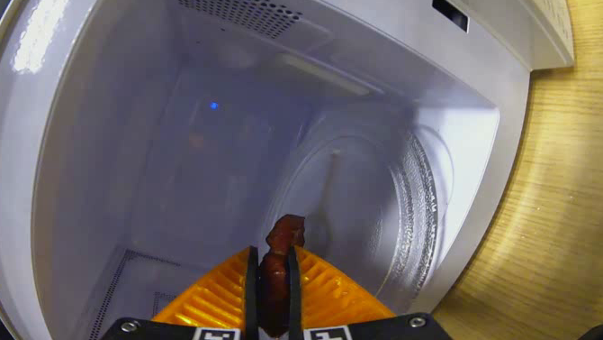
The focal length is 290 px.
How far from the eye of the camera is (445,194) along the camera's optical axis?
16.2 centimetres

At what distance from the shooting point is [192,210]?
0.347 meters

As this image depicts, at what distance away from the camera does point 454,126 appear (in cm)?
16.5

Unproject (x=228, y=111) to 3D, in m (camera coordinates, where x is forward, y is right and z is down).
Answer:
(0.317, -0.082, -0.074)

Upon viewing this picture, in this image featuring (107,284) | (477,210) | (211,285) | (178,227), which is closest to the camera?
(211,285)

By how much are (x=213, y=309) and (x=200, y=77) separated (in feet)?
0.923

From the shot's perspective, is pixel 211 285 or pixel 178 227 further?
pixel 178 227

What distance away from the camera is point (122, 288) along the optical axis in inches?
9.57

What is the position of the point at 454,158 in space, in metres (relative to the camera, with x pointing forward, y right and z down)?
(0.162, 0.093, -0.005)

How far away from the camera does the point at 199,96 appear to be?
0.301 meters

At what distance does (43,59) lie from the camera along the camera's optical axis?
56 mm

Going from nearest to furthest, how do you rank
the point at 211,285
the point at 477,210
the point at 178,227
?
the point at 211,285 < the point at 477,210 < the point at 178,227

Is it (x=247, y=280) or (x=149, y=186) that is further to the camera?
(x=149, y=186)

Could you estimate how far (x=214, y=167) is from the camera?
0.334 m

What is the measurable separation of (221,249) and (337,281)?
30.0 centimetres

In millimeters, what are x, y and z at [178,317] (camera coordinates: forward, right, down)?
(76, -36, 55)

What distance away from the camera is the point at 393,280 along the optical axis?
0.578ft

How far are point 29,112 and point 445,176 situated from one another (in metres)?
0.201

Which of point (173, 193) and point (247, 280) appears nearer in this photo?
point (247, 280)

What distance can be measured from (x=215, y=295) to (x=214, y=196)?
0.267m

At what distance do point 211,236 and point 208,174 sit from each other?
0.100 metres

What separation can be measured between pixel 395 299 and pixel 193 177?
0.264 metres

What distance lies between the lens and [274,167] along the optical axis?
0.355 metres
